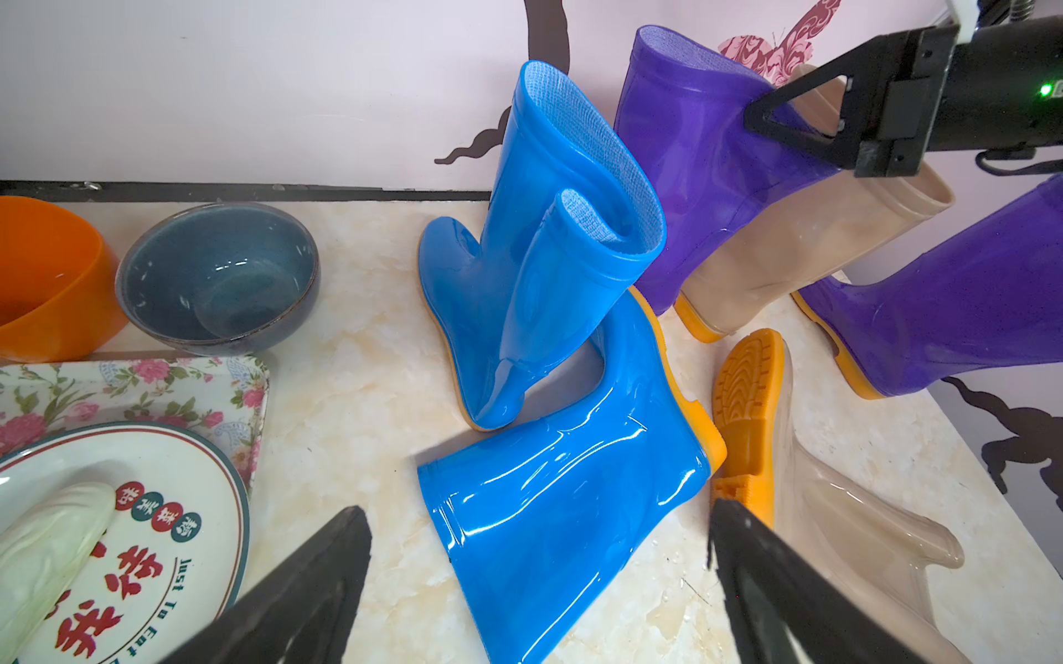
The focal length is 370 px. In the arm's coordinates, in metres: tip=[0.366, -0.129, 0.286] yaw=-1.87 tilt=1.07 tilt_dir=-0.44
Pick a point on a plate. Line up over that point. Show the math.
Plate: at (184, 489)
Where the gripper would land: (459, 563)
Offset right in the picture ≈ -0.211 m
Offset up in the picture ≈ 0.044 m
Picture right, in the arm's axes = (cos(yaw), sin(yaw)) = (cos(-1.87), sin(-1.87)) = (-0.295, -0.956)
Picture up, in the arm's axes = (-sin(yaw), cos(yaw)) = (0.956, -0.295)
Move = offset right · picture right + offset up · picture up = -0.211 · (-0.295, -0.956) + 0.044 · (0.956, -0.295) = (0.104, 0.189) m
Target = tip + move = (0.366, -0.129) + (0.104, 0.189) = (0.470, 0.060) m
Distance to move = √(0.104² + 0.189²) = 0.216 m
Lined up already (within 0.02 m)? 0.216 ≥ 0.02, so no
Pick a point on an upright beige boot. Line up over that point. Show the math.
Upright beige boot: at (793, 241)
Where the gripper would land: (459, 563)
Offset right in the picture ≈ 0.281 m
Offset up in the picture ≈ 0.244 m
Picture right, in the arm's axes = (cos(yaw), sin(yaw)) = (cos(-1.87), sin(-1.87)) = (-0.295, -0.956)
Picture up, in the arm's axes = (-sin(yaw), cos(yaw)) = (0.956, -0.295)
Move = offset right · picture right + offset up · picture up = 0.281 · (-0.295, -0.956) + 0.244 · (0.956, -0.295) = (0.150, -0.341) m
Target = tip + move = (0.366, -0.129) + (0.150, -0.341) = (0.516, -0.470) m
Distance to move = √(0.150² + (-0.341)²) = 0.373 m
Lined up already (within 0.02 m)? 0.373 ≥ 0.02, so no
